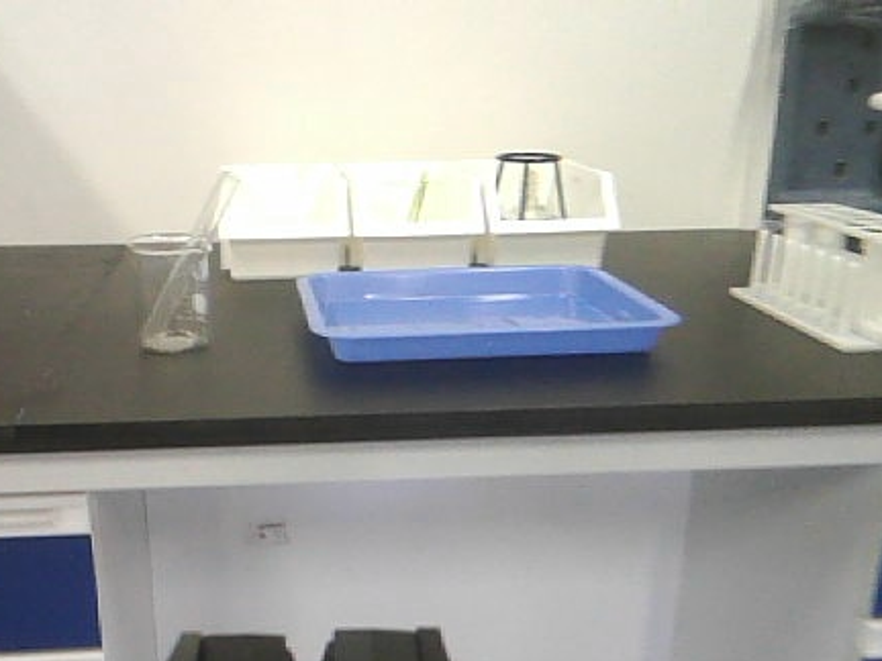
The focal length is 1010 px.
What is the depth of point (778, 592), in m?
1.015
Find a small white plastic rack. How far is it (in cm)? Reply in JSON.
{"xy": [437, 202], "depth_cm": 123.7}
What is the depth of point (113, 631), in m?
0.908
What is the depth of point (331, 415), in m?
0.775
